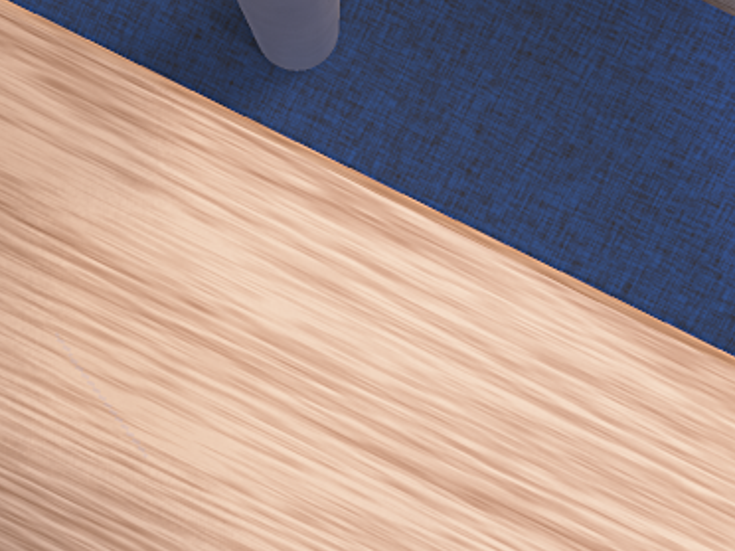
Pixel (50, 141) to pixel (696, 170), how far (centimetres)?
Answer:
Around 92.5 centimeters.
Please tell me the depth of pixel (696, 170) as seen from the camera. (in centimetres)
Answer:
Around 98.1 centimeters.
How much farther from the camera is pixel (516, 182) than pixel (232, 299) (centimetres)?
Answer:
Around 81.6 centimeters.
Where along the depth axis is pixel (234, 358), counting from the camera (centimetres)?
Answer:
Around 15.9 centimeters.
How far apart, point to point, are pixel (234, 358) and pixel (516, 182) (centimetres)?
Answer:
Around 84.4 centimeters.
Which one is closer up, pixel (145, 153) or pixel (686, 182)?
Answer:
Pixel (145, 153).
Estimate how far from the lens pixel (50, 141) is. (in centimetres)
Answer:
Around 15.4 centimeters.
Estimate the true distance between pixel (686, 182) and pixel (232, 299). (in centimetres)
Answer:
Around 90.6 centimeters.
